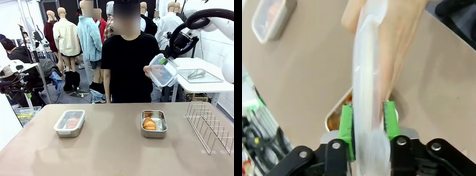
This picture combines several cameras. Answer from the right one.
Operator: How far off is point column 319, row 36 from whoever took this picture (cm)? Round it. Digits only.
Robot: 58
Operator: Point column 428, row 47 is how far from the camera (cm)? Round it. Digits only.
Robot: 42
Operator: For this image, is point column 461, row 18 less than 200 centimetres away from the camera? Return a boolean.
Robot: True
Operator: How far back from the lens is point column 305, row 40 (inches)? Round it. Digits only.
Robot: 24
